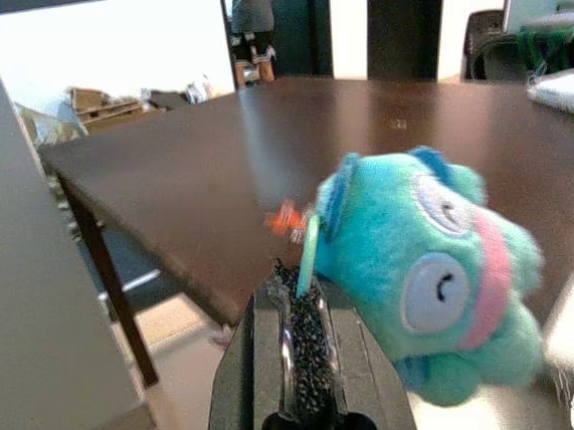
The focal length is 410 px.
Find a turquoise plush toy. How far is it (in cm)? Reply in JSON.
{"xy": [433, 271], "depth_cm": 10.5}
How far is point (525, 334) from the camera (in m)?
0.114
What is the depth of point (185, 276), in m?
0.316
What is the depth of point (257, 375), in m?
0.071
